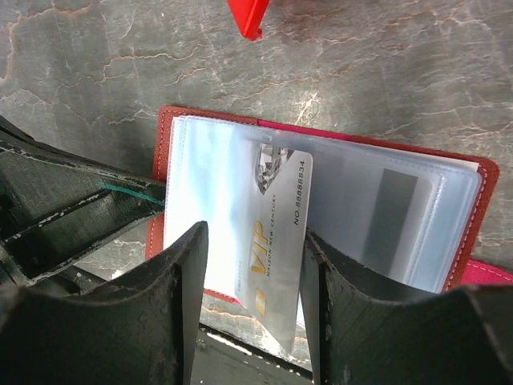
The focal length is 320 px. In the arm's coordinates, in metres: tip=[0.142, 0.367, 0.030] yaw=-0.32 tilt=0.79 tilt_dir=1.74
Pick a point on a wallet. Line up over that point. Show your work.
Wallet: pixel (479, 172)
Where the gripper would land: (251, 230)
Offset right in the picture ~ 0.091 m
Offset up in the picture ~ 0.030 m
Picture right, in the arm's axes = (cos(yaw), sin(yaw)) = (cos(-0.32), sin(-0.32)) = (0.949, -0.315)
Picture up, in the arm's axes = (-sin(yaw), cos(yaw)) = (0.315, 0.949)
Move = offset right * picture right + offset up * picture up = 0.091 * (0.949, -0.315) + 0.030 * (0.315, 0.949) = (0.096, 0.000) m
Target = tip + move = (0.142, 0.367) + (0.096, 0.000) = (0.238, 0.367) m
Length of the move = sqrt(0.096**2 + 0.000**2) = 0.096 m
Lined up before the move (within 0.02 m)? 0.096 >= 0.02, so no
